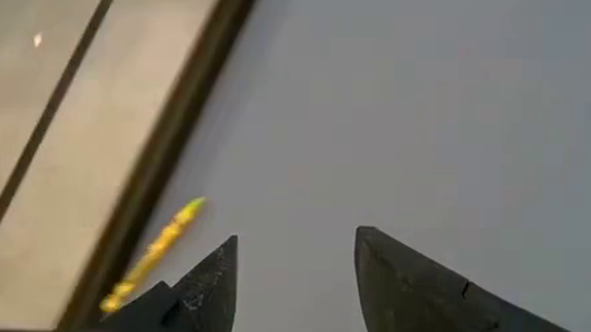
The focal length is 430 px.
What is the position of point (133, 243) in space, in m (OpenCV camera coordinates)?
(-0.107, 0.051, 0.272)

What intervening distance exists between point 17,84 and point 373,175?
191.7 centimetres

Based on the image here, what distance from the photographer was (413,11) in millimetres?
270

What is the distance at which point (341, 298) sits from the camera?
0.229 metres

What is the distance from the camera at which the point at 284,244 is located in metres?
0.247

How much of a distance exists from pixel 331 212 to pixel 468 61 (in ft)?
0.375

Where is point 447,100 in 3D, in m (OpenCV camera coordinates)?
(0.083, -0.036, 0.247)

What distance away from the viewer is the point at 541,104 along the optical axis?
23.2cm

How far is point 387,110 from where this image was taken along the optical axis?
10.03 inches

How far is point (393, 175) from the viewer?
0.242m

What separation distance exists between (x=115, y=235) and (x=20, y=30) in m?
2.000

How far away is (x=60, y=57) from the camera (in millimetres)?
1653

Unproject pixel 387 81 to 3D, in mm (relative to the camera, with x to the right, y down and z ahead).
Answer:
(53, -50, 260)

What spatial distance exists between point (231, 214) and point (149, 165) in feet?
0.211

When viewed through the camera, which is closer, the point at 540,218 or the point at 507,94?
the point at 540,218

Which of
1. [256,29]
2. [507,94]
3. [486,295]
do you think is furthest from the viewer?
[256,29]

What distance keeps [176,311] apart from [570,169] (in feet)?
0.714

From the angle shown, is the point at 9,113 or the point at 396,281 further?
the point at 9,113

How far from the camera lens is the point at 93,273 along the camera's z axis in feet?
0.858

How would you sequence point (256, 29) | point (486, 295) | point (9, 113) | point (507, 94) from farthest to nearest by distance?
point (9, 113) > point (256, 29) > point (507, 94) > point (486, 295)

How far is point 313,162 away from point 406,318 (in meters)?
0.184

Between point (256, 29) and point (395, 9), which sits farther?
point (256, 29)

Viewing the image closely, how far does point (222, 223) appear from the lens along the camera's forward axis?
0.860 feet
